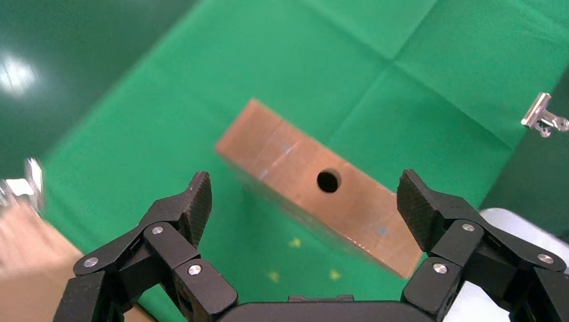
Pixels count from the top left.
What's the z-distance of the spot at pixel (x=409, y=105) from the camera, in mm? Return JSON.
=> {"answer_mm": 497}
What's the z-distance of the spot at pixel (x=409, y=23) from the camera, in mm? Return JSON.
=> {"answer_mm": 528}
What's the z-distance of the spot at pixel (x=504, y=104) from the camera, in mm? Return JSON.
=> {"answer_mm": 513}
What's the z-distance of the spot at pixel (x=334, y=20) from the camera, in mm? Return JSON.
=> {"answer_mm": 519}
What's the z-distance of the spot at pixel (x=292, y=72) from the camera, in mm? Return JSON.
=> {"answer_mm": 494}
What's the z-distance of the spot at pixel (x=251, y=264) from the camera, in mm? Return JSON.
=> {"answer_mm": 433}
